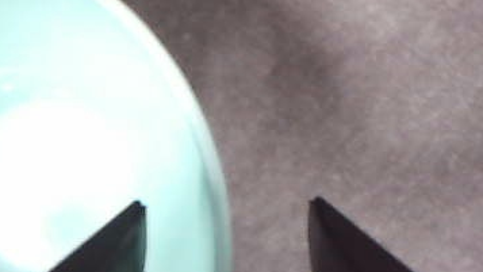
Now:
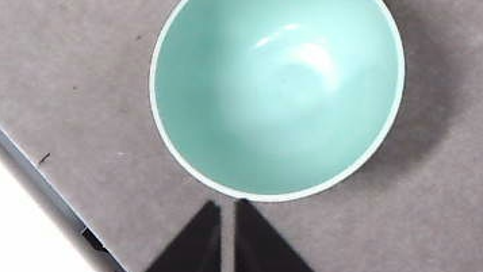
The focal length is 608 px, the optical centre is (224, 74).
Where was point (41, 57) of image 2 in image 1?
out of view
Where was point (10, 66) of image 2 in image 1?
out of view
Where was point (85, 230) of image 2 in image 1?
out of view
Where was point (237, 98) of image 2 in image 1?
out of view
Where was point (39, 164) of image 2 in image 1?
out of view
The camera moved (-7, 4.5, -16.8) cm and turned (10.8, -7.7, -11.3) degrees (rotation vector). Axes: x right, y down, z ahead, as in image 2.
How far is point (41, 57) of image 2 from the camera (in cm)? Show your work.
In image 1: out of view, so can't triangulate
Depth by eye ~ 38.6 cm
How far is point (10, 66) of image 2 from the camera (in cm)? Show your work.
In image 1: out of view, so can't triangulate
Depth by eye ~ 39.1 cm
